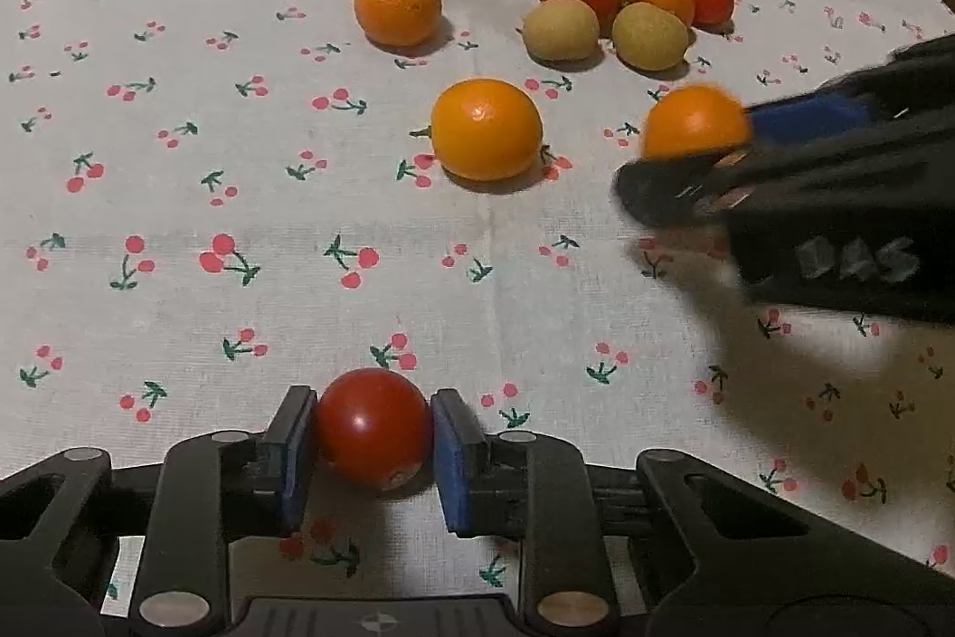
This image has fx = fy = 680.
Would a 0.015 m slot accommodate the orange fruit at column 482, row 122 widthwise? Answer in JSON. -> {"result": false}
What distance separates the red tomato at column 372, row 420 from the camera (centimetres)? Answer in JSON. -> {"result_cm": 14.0}
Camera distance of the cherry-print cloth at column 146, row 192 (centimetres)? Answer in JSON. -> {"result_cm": 21.7}
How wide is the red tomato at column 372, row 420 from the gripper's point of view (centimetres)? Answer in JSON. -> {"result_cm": 2.7}
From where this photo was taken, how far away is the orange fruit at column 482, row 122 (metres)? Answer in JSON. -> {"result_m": 0.204}
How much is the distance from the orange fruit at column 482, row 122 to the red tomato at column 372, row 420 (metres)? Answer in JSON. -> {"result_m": 0.104}
